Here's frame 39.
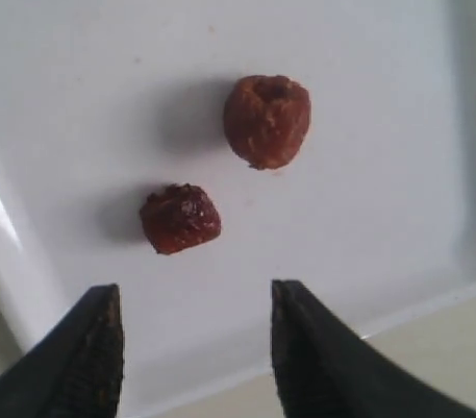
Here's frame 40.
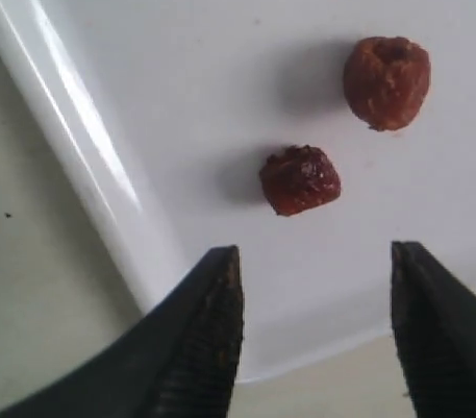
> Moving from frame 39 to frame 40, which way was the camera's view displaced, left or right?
Left
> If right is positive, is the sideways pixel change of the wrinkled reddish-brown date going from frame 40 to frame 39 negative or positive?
Negative
